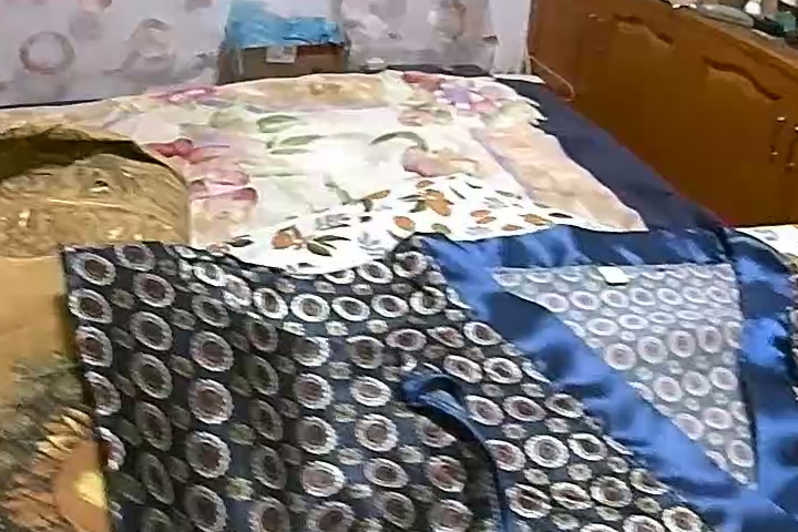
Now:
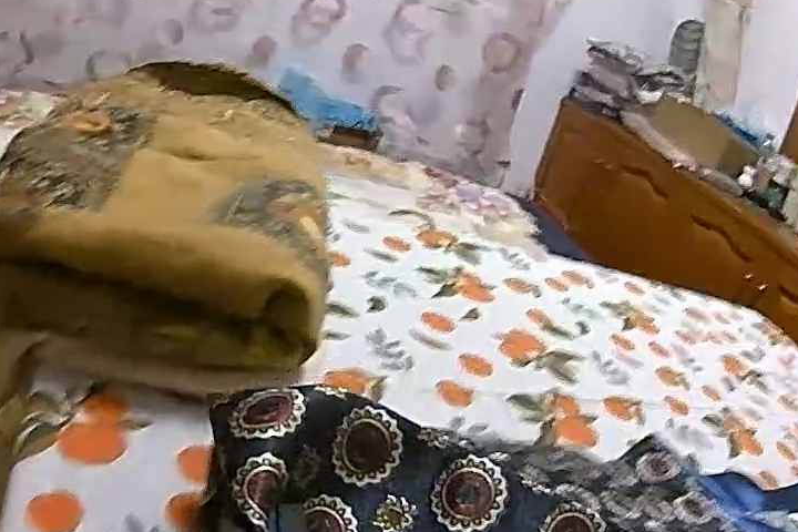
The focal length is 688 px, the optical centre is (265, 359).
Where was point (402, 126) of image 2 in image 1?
[371, 27]
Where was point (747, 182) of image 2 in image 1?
[755, 10]
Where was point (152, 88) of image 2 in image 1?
out of view
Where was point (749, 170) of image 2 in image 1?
out of view
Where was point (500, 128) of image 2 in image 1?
[476, 3]
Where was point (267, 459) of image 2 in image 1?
moved
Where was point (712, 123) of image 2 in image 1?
out of view
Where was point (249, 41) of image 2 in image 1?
out of view
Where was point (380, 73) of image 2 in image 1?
out of view
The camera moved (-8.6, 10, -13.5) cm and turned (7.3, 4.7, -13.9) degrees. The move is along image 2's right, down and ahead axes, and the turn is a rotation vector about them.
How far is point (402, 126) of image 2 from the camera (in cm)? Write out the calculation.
Same point in image 1: (371, 27)
Lens distortion: too large to triangulate
Estimated depth ≈ 206.3 cm
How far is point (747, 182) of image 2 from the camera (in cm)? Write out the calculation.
Same point in image 1: (755, 10)
Lens distortion: too large to triangulate
Estimated depth ≈ 152.7 cm
